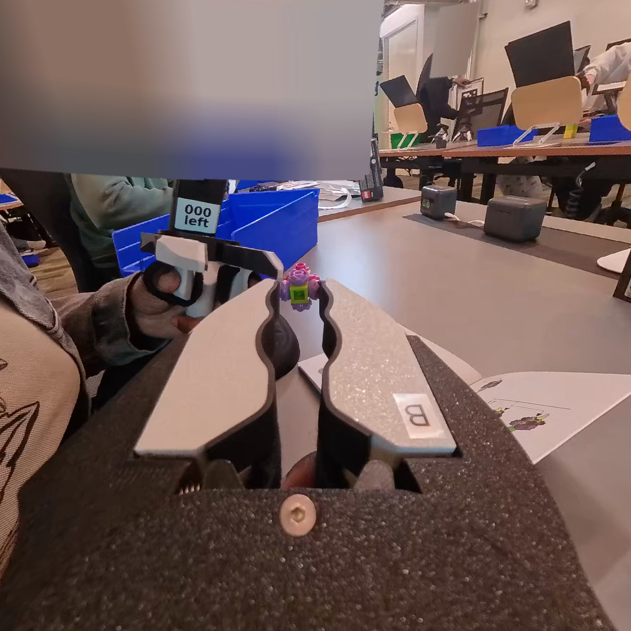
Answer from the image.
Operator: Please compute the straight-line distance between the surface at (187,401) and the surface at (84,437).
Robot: About 2.1 centimetres.
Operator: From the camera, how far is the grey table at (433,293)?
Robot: About 38.3 centimetres.
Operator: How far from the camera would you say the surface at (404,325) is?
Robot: About 32.9 centimetres.
